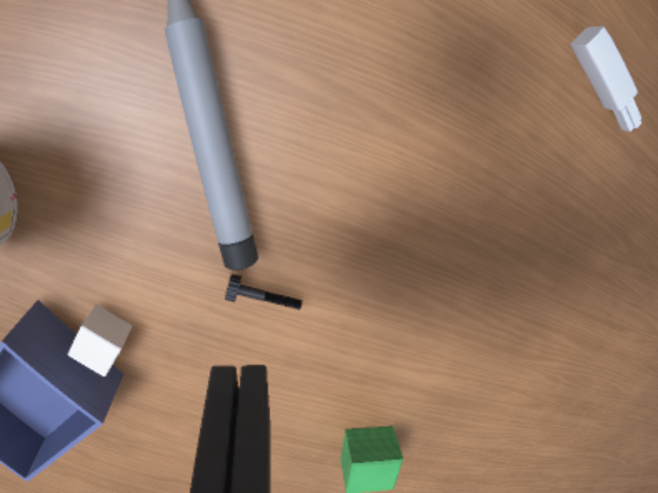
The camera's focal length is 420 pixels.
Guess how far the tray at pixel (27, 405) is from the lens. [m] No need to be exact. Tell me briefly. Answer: Around 0.19 m.
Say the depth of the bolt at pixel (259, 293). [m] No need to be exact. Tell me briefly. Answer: Its depth is about 0.18 m.
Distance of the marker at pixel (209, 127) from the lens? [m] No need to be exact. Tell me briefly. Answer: Its depth is about 0.14 m.
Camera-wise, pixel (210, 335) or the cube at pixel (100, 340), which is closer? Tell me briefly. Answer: The cube at pixel (100, 340).
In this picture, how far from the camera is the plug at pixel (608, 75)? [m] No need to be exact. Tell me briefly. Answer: 0.16 m or so.
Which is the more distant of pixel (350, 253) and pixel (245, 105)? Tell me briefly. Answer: Looks like pixel (350, 253).
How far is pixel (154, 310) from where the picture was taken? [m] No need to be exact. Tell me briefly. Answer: The camera is 0.18 m from pixel (154, 310).
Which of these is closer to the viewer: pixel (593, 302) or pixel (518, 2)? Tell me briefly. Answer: Pixel (518, 2).
